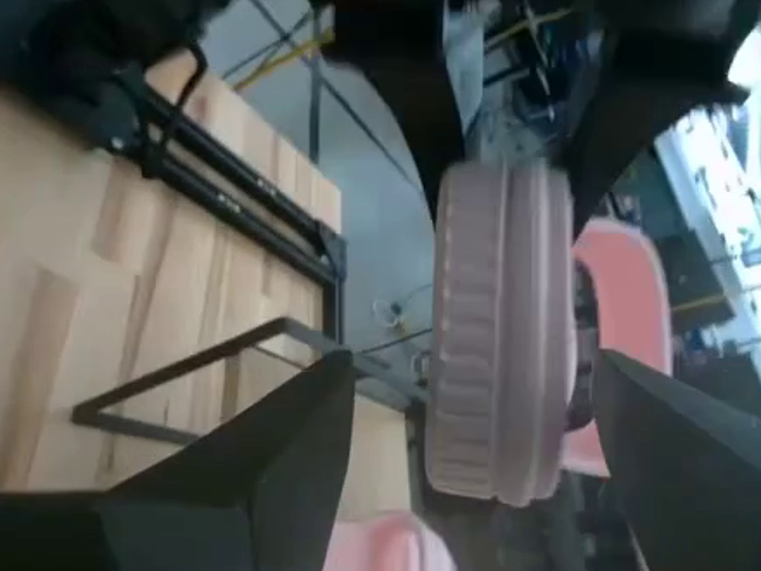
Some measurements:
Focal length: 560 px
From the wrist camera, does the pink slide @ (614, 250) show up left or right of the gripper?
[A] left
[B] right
[B]
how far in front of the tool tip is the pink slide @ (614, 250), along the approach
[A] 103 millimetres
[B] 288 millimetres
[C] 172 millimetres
[A]
